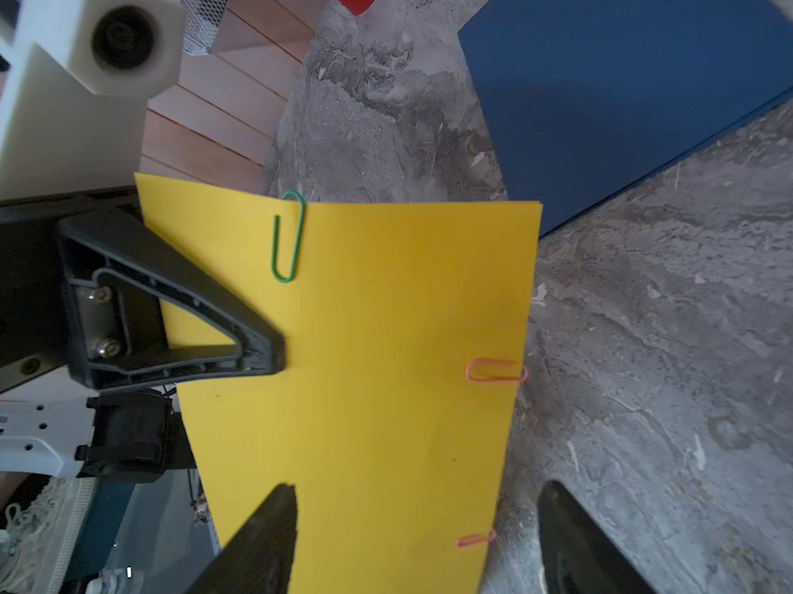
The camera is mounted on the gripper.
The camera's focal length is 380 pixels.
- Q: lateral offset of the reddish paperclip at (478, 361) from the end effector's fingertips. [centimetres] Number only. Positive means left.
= -1.8
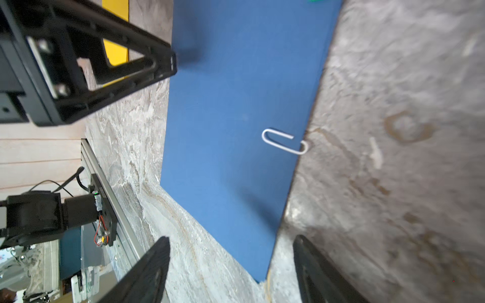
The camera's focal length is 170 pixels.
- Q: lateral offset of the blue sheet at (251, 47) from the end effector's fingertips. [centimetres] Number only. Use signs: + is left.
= -1.2
